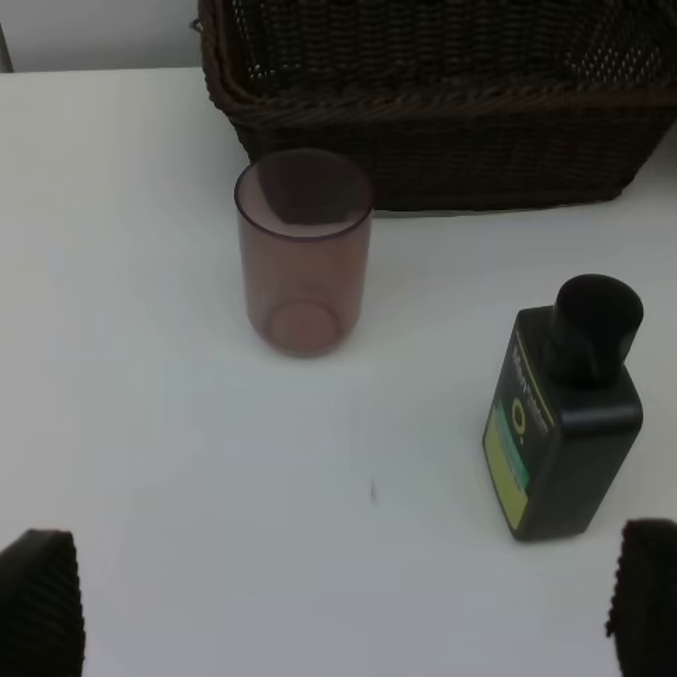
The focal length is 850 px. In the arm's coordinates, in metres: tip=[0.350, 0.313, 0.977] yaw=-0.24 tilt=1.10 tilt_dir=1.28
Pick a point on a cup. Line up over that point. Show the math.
Cup: at (303, 253)
Spot straight below the gripper: below the picture
Error right in the picture ≈ 0.005 m
Error up in the picture ≈ 0.235 m
Picture right, in the arm's axes = (cos(yaw), sin(yaw)) = (cos(-0.24), sin(-0.24)) = (0.971, -0.238)
Picture up, in the arm's axes = (-sin(yaw), cos(yaw)) = (0.238, 0.971)
Move = error right × picture right + error up × picture up = 0.005 × (0.971, -0.238) + 0.235 × (0.238, 0.971) = (0.061, 0.227) m
Target = tip + move = (0.350, 0.313) + (0.061, 0.227) = (0.411, 0.540) m
Length of the move = √(0.061² + 0.227²) = 0.235 m
Already lined up (within 0.02 m)? 0.235 ≥ 0.02, so no
